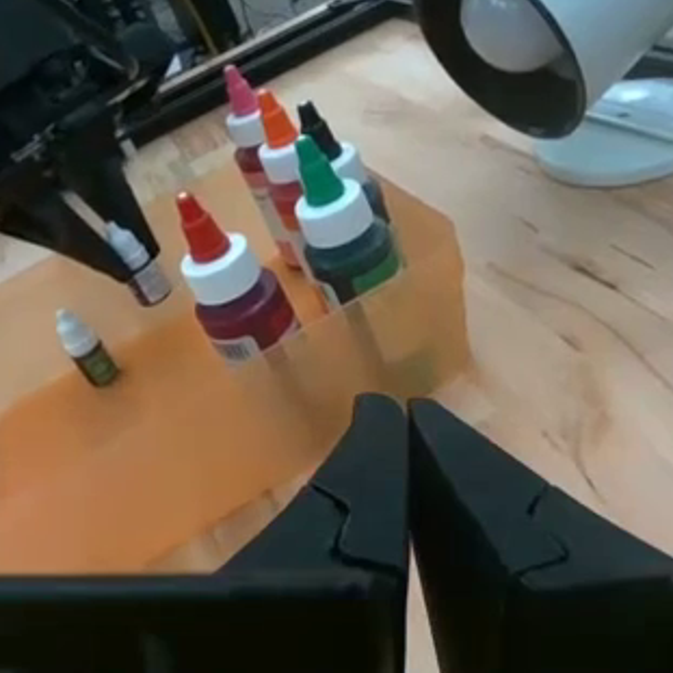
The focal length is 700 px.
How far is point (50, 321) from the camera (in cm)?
40.2
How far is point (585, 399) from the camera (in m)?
0.28
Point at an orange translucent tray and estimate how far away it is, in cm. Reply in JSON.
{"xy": [42, 446], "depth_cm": 37.4}
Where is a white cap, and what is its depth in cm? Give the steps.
Position in the image: (336, 221)
Edges: (301, 231), (365, 200)
Span in the image = √((365 - 301)² + (231 - 200)²) = 71 px
Actual span ≈ 2.7 cm
Depth = focal length · actual span / span in the image = 700 · 2.7 / 71 = 26.6 cm
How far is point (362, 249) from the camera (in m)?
0.27
